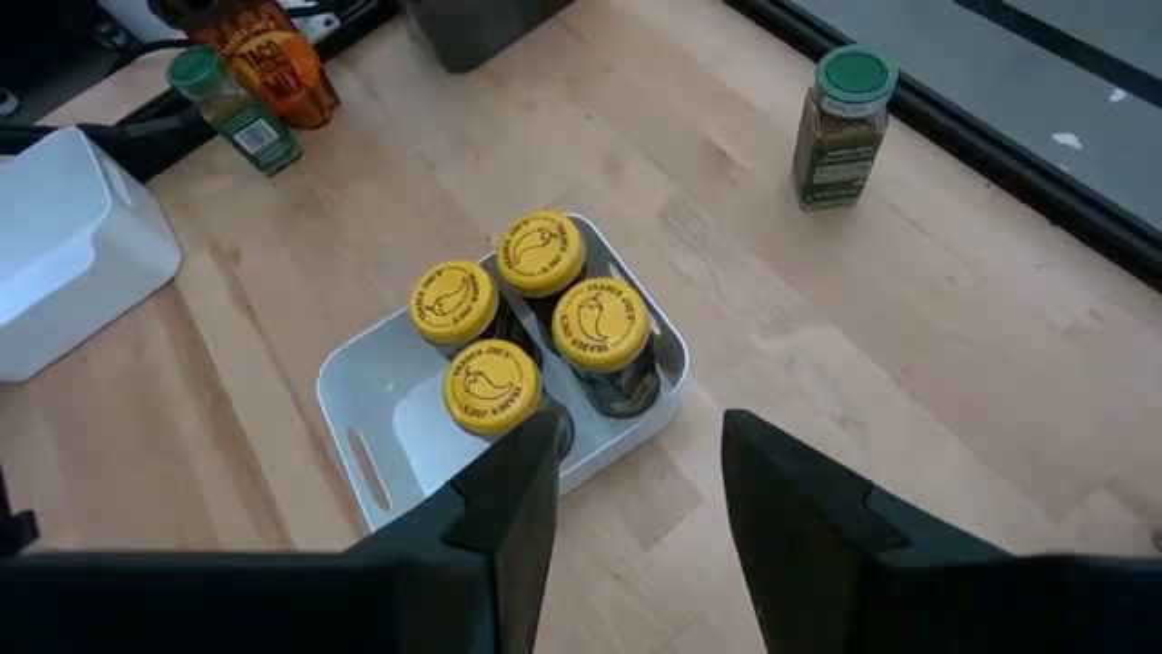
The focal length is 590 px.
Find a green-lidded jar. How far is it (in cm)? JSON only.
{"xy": [236, 115], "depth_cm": 48.1}
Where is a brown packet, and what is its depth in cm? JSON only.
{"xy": [247, 28], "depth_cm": 47.9}
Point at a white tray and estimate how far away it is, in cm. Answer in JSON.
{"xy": [382, 375], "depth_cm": 39.6}
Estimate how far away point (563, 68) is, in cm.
52.9
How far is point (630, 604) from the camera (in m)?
0.345
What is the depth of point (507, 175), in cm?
49.0
